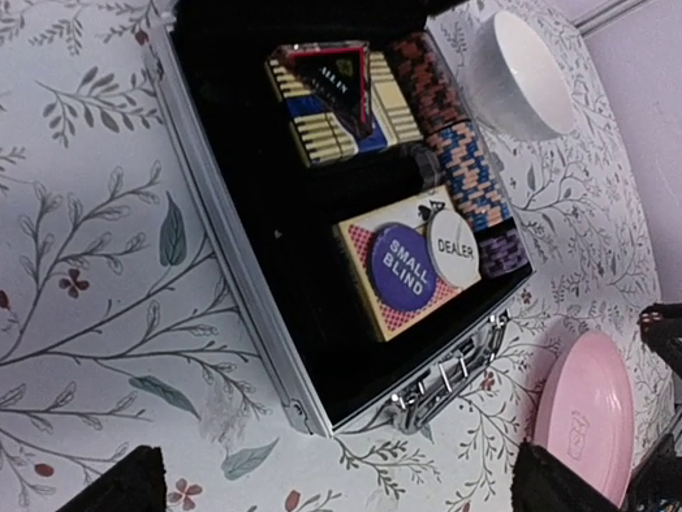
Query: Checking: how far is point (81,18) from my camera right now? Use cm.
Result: ~18.5 centimeters
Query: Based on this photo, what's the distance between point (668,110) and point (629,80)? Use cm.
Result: ~9.9 centimeters
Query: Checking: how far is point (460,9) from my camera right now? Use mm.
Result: ~406 millimeters
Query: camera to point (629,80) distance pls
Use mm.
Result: ~667 millimeters
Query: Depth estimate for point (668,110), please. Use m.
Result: ~0.612 meters
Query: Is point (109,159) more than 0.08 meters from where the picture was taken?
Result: Yep
